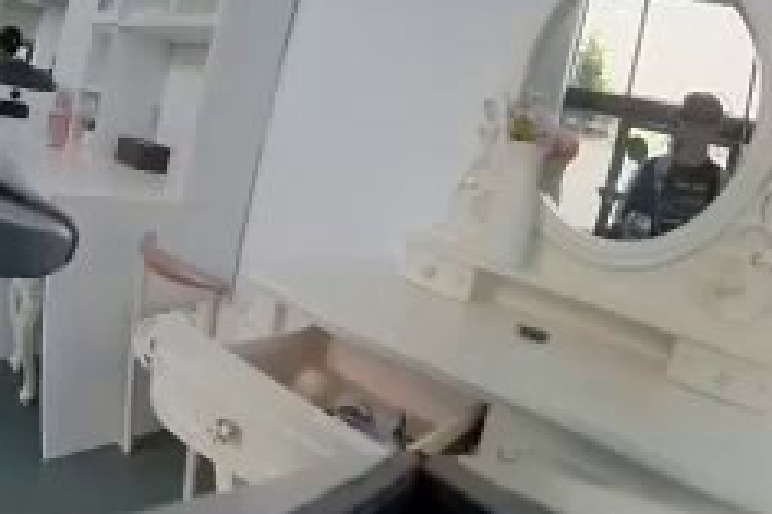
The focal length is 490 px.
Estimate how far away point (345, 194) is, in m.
1.288
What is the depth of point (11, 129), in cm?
181.3
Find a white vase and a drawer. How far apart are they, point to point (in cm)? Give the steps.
White vase: pixel (511, 171), depth ≈ 92.5 cm
Drawer: pixel (250, 407), depth ≈ 50.4 cm
Gap in the image plane ≈ 45.5 cm
Depth gap = 92.5 − 50.4 = 42.1 cm
Distance = √(gap in the image plane² + depth gap²) = √(45.5² + 42.1²) = 62.0 cm
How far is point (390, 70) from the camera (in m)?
1.221
